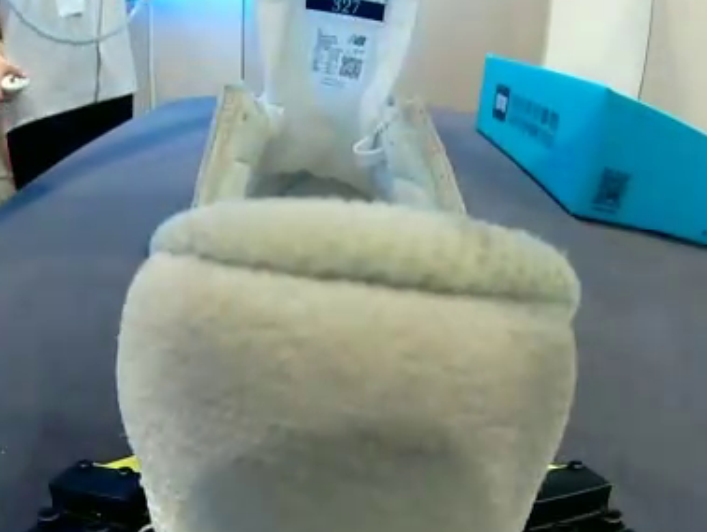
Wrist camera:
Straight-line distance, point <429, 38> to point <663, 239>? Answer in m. Roughly 1.563 m
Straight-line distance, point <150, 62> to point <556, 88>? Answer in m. Roughly 1.786 m
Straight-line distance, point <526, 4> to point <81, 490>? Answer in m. Roughly 1.832 m
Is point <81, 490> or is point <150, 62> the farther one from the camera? Point <150, 62>
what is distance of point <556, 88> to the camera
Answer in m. Roughly 0.381 m
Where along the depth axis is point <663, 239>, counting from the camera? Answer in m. Roughly 0.359 m
